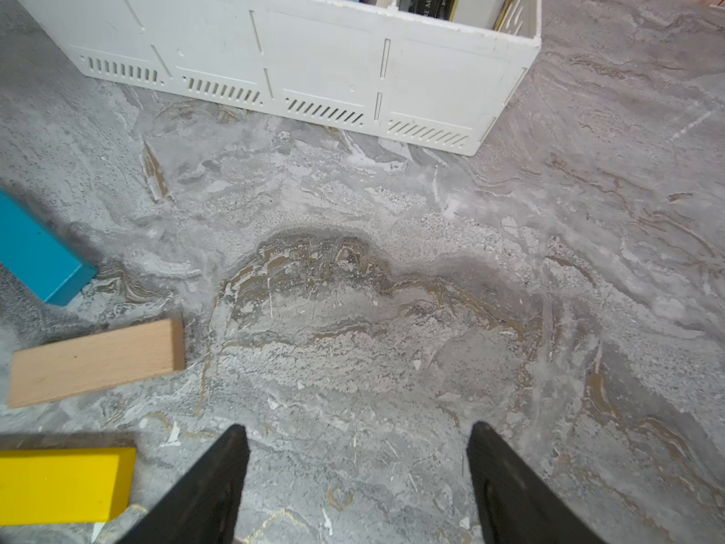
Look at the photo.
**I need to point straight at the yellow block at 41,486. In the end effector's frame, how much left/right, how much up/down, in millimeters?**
It's 173 mm to the left and 84 mm down in the gripper's frame.

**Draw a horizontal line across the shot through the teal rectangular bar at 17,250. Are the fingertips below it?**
Yes.

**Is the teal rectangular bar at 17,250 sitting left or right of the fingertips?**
From what I can see, left.

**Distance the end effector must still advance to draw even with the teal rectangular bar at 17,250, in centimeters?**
I'd say 11.8 cm.

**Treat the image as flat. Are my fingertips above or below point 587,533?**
The fingertips appear above point 587,533 in the image.

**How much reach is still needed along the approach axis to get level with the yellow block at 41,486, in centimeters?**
Roughly 3.4 cm ahead of the tips.

